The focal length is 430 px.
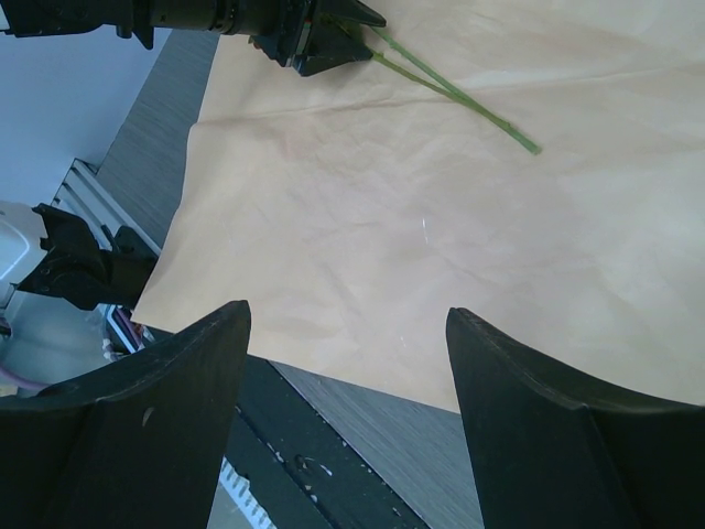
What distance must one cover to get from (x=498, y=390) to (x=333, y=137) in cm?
37.5

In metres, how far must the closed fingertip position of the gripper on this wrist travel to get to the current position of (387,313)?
0.224

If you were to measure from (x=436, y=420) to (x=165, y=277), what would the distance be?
358mm

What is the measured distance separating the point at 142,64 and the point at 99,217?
26.0cm

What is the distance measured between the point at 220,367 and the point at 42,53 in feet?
2.266

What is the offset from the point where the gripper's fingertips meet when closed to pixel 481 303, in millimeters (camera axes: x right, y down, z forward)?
(101, 12, 183)

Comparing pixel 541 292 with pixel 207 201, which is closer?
pixel 541 292

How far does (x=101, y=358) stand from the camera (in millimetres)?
563

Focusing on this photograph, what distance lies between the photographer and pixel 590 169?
31.1 cm

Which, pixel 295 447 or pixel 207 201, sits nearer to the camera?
pixel 295 447

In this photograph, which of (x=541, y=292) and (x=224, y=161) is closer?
(x=541, y=292)

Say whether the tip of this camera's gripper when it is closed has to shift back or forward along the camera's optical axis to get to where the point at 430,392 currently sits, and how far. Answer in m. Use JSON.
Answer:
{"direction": "forward", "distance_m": 0.190}

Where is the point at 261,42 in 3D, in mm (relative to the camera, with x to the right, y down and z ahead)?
(-83, -198, 383)

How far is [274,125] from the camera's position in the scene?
1.573 ft

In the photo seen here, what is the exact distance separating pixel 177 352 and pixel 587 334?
0.280 meters

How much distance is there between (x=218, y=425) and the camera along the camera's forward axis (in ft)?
0.388

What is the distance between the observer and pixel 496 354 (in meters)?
0.099

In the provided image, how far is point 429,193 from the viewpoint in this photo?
37.2 cm

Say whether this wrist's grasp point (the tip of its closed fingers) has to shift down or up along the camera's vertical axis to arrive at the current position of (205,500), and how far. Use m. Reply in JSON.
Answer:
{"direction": "down", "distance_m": 0.042}

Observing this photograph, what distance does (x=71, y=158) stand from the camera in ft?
2.269

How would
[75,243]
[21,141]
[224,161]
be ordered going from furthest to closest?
[21,141], [224,161], [75,243]

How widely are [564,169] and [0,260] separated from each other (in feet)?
1.571

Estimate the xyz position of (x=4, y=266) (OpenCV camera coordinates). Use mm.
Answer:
(-313, 2, 382)

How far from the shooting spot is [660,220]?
282 millimetres

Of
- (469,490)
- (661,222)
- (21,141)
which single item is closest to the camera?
(661,222)

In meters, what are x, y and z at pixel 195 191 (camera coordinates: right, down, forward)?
(-0.194, -0.089, 0.527)

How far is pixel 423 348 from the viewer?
0.348 metres
